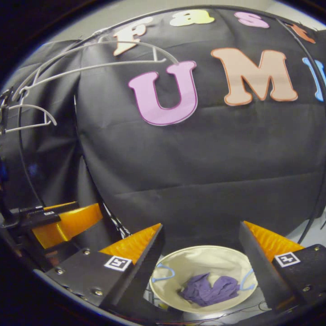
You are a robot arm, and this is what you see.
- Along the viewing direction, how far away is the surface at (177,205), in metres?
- 0.660 m
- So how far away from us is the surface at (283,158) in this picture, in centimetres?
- 44.6 cm
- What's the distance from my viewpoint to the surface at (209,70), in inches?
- 17.1 in
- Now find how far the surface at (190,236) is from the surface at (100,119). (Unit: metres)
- 0.834 m
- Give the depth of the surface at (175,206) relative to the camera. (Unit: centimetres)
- 66.4 cm
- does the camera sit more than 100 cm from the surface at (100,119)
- No
